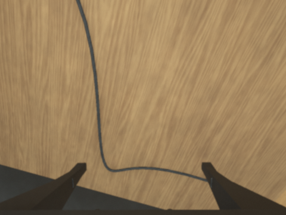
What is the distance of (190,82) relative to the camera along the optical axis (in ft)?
1.174

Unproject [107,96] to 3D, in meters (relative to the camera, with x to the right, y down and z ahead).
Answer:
(-0.077, -0.024, 0.396)

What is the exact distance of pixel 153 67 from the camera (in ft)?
1.165

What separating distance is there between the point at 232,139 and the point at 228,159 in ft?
0.191

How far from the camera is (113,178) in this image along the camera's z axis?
0.505 meters

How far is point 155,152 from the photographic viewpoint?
446mm

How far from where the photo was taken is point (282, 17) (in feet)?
0.948

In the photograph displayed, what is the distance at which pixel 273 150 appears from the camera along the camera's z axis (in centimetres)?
40.2

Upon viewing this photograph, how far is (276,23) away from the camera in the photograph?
29.4cm

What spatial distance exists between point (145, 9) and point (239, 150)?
0.365 meters

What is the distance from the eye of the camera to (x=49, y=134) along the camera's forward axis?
46.3 centimetres

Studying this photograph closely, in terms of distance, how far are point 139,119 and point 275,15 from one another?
31.5cm

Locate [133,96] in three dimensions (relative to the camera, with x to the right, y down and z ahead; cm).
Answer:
(-2.1, -2.2, 38.8)

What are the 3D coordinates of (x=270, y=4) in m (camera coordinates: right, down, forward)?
(0.208, -0.168, 0.284)

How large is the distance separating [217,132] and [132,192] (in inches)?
11.64

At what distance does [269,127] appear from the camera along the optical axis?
0.379 metres

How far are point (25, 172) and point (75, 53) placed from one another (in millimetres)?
677
